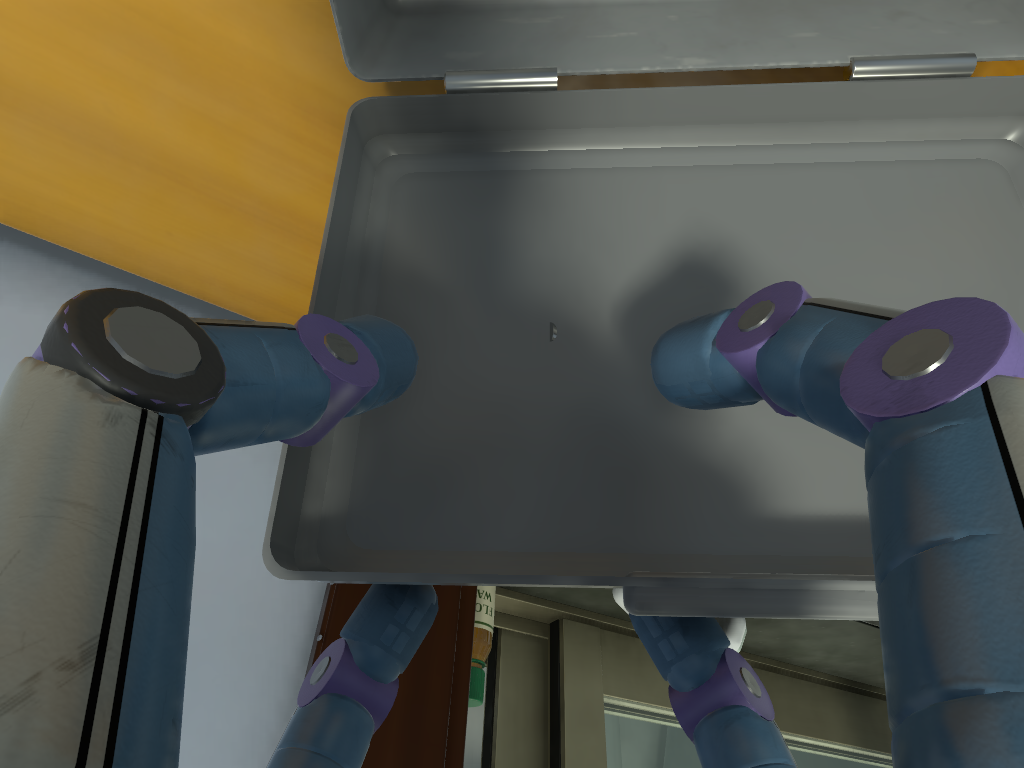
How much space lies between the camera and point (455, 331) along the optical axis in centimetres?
20.7

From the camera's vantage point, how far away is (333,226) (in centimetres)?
20.0

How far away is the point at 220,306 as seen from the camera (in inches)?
15.09

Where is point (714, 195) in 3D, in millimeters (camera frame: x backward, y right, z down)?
(-225, 74, -69)

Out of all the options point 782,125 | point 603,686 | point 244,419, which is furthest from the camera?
point 603,686

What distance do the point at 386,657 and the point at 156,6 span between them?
10.65 inches

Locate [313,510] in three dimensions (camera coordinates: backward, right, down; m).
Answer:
(-0.177, -0.057, 0.037)

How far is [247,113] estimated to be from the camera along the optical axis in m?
0.287

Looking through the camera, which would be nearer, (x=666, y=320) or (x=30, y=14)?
(x=666, y=320)

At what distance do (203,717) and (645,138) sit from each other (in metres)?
0.315

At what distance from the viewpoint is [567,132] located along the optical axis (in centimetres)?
23.1

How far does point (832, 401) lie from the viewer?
94 millimetres

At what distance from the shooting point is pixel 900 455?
0.072m

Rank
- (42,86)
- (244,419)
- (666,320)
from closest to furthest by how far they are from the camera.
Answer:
(244,419) < (666,320) < (42,86)

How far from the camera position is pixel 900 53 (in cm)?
21.0

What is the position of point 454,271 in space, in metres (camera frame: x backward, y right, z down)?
(-0.217, -0.020, -0.040)

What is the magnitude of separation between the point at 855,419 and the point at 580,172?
0.168m

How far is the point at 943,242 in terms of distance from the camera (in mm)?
211

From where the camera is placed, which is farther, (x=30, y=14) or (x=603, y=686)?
(x=603, y=686)

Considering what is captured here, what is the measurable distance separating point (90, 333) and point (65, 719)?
0.154 feet

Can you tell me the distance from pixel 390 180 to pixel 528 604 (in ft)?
1.380

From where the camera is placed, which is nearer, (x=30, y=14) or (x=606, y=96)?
(x=606, y=96)

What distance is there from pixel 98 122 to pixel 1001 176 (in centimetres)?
38.4
